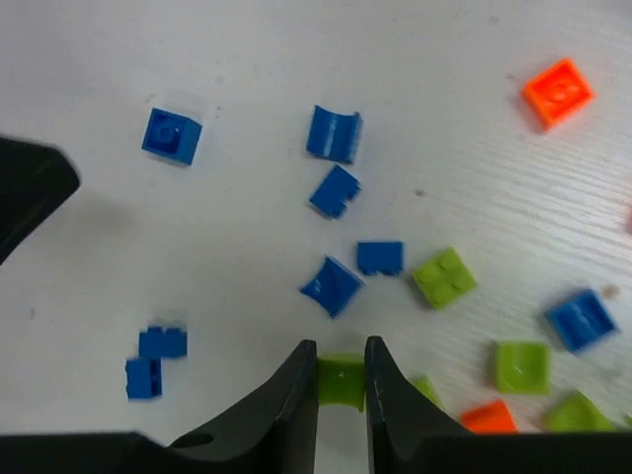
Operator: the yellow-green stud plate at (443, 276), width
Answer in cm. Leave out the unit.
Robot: 1.6
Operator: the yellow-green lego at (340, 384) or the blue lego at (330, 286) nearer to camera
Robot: yellow-green lego
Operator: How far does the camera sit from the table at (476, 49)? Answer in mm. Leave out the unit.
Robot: 157
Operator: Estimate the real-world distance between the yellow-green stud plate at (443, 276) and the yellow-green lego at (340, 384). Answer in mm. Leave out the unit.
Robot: 47
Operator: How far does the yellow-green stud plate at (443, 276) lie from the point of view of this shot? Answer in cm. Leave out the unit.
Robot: 15.0
